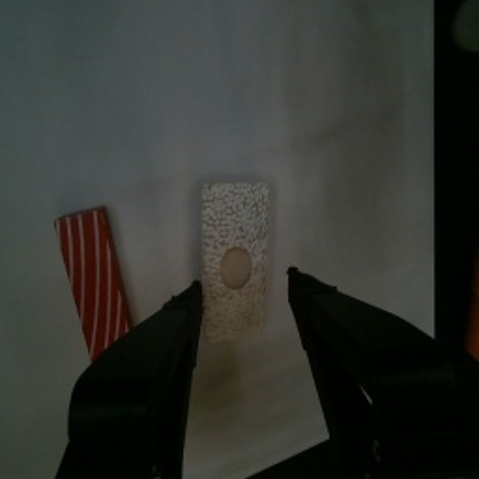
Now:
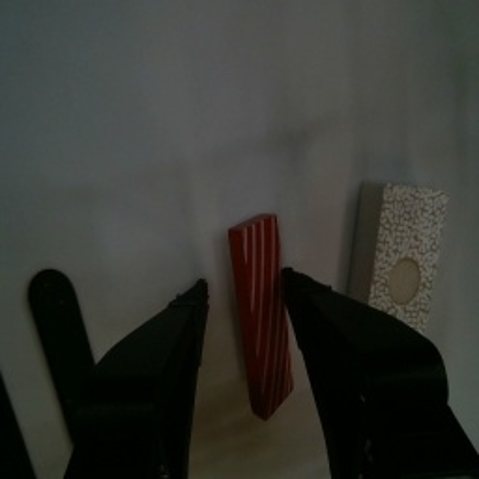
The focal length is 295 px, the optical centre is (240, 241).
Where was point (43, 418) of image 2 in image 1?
out of view
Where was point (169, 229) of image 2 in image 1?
[21, 240]
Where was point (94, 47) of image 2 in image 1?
out of view
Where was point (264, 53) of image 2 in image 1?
[102, 85]
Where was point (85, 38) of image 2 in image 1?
out of view
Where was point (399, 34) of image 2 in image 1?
[231, 70]
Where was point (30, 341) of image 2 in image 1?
out of view
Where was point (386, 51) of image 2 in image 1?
[219, 85]
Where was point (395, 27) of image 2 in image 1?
[227, 64]
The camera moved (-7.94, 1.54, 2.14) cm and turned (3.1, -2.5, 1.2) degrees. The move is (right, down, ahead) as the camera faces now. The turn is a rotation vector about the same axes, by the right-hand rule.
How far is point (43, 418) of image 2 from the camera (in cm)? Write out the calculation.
Match in image 1: out of view, so can't triangulate
Estimated depth ~ 13.9 cm
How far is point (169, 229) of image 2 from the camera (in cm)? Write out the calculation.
Match in image 1: (21, 240)
Lens distortion: small
Without the rotation = (21, 240) rotated by (-3.1, 2.5, -1.2) degrees = (40, 260)
Parallax in x = 40 - 169 = -129 px
Pixels from centre = 40 - 240 = -200 px
Depth = (focal length * move right - pixels from centre * move ahead) / parallax = (295 * (-7.94) - (-200) * 2.14) / (-129) = (-2342.3 - (-428)) / (-129) = -1914.3 / (-129) = 14.8 cm
